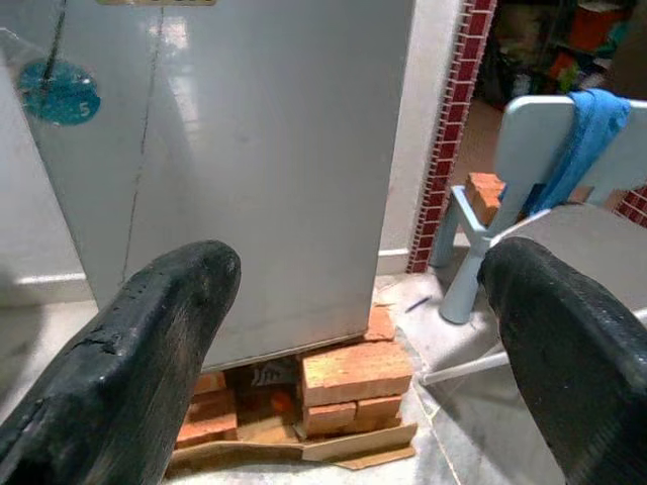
Is the spot at (336,466) nearer to the camera than the spot at (134,36), or the other way round? spot at (134,36)
Less than 6.3 inches between the lens and the spot at (15,52)? no
how far behind the spot at (500,271), depth-wise, is the spot at (471,193), in inches? No need to be exact. 38
Is the spot at (189,442) at less than 69 inches from the camera? yes
Find the distance between the spot at (189,442) and the spot at (471,193). (in inches) No need to be exact. 34
